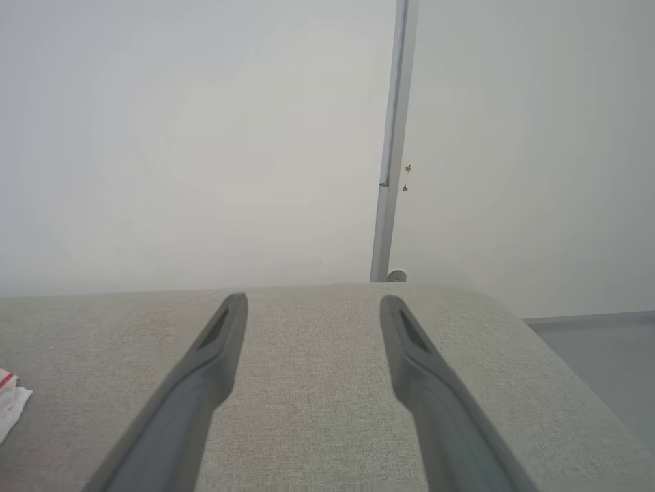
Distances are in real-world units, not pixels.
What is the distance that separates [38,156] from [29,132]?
3.6 centimetres

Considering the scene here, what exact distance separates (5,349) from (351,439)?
358 millimetres

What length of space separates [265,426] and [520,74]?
680 mm

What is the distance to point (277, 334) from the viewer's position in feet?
1.190

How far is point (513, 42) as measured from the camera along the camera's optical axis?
0.580 m

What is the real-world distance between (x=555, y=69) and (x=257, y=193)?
1.871 feet

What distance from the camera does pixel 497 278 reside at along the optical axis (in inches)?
30.17

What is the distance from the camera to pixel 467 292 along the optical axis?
0.477 m

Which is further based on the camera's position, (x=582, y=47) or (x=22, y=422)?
(x=582, y=47)

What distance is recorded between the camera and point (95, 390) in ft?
0.924

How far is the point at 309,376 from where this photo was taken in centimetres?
31.1

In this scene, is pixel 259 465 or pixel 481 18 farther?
pixel 481 18

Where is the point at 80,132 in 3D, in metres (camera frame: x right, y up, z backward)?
(-0.359, 0.166, -0.469)

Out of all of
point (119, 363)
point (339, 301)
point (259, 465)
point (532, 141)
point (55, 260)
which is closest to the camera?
point (259, 465)

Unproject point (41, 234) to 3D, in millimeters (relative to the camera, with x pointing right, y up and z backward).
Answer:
(-464, 18, -517)

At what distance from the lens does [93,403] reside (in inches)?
10.64

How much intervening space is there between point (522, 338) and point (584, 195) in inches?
19.81

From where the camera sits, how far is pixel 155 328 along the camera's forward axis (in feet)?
1.192

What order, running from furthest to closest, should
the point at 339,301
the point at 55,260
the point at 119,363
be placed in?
1. the point at 55,260
2. the point at 339,301
3. the point at 119,363

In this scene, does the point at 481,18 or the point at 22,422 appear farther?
the point at 481,18

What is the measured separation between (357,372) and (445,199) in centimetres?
46.3

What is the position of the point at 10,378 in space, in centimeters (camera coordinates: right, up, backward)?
(-27.3, -11.5, -27.0)

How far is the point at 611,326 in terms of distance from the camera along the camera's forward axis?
854 mm
